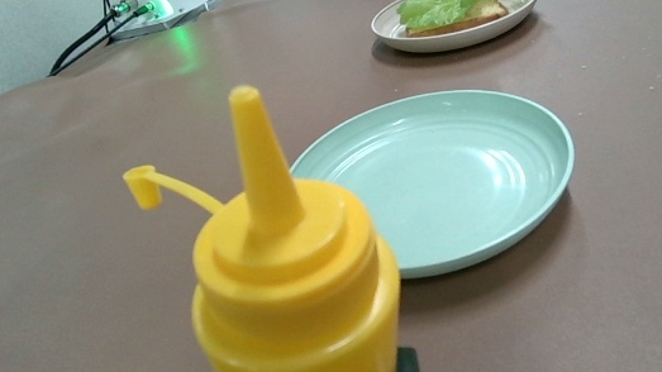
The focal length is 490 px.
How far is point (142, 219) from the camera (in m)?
0.425
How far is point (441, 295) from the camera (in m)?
0.271
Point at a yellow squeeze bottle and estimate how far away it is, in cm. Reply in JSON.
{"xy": [295, 305], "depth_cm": 8.4}
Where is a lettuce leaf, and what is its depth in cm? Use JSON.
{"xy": [441, 1], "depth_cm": 57.4}
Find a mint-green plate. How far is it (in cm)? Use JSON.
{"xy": [458, 172], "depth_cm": 34.9}
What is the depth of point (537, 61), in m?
0.466
